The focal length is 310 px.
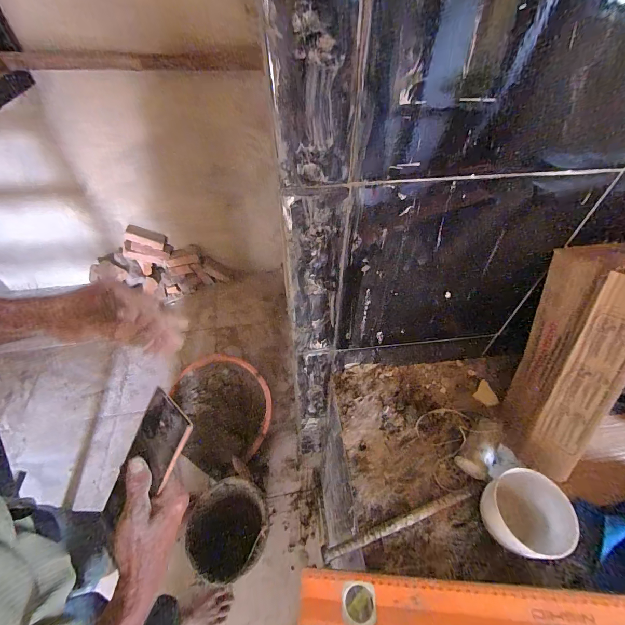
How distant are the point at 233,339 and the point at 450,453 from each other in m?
1.222

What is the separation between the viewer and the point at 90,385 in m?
1.451

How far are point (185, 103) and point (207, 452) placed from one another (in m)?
1.326

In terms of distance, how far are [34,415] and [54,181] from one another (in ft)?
3.357

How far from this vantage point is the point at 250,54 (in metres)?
1.023

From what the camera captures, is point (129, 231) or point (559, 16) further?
point (129, 231)

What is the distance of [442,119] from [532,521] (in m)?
0.514

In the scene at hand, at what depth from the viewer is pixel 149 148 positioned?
4.189 ft

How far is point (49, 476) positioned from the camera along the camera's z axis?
1184 mm

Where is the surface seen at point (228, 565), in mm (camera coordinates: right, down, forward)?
(-247, 746, 903)

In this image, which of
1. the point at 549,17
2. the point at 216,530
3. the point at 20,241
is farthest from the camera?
the point at 20,241

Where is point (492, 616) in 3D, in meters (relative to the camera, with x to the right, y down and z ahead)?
(0.201, 0.340, 0.342)

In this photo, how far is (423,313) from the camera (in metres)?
0.484

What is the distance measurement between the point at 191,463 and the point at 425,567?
100.4 cm

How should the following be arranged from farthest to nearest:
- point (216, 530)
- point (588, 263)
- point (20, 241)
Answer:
point (20, 241) > point (216, 530) > point (588, 263)

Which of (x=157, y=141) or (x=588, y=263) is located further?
(x=157, y=141)

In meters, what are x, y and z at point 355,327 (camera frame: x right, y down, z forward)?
(0.068, 0.024, 0.486)

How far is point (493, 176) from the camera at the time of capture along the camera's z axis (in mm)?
319

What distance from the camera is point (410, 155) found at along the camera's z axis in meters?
0.291

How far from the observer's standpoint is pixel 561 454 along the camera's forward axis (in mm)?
409

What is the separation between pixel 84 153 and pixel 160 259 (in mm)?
524

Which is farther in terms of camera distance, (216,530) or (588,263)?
(216,530)

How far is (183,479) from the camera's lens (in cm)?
111.9
